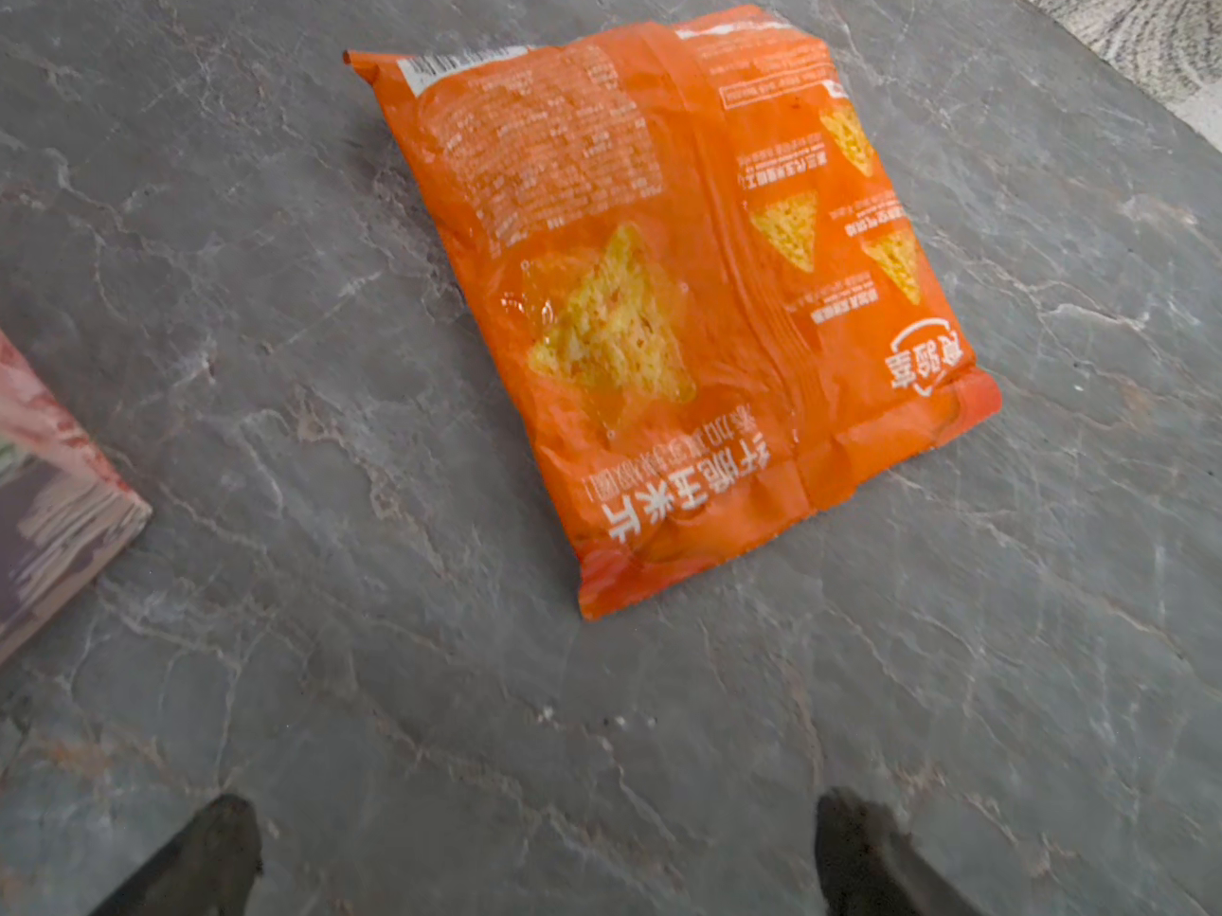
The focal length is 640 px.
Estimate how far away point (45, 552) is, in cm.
10.2
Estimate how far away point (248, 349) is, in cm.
14.8
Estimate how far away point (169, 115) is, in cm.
16.5
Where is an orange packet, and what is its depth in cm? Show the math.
Location: (729, 350)
Edge pixels: (591, 36), (798, 520)
Apparent size = √((798 - 591)² + (520 - 36)²) = 526 px
Real size ≈ 12.5 cm
Depth = focal length × real size / apparent size = 640 × 12.5 / 526 = 15.2 cm
